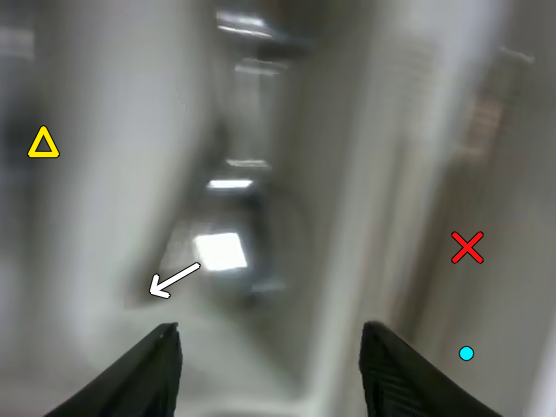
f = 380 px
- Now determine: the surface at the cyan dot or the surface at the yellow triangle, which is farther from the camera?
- the surface at the cyan dot
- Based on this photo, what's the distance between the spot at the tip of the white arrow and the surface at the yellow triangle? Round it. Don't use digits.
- three inches
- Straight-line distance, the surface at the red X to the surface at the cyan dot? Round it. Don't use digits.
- two inches
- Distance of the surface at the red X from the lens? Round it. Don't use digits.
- eight inches
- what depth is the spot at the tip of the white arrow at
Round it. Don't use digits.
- seven inches
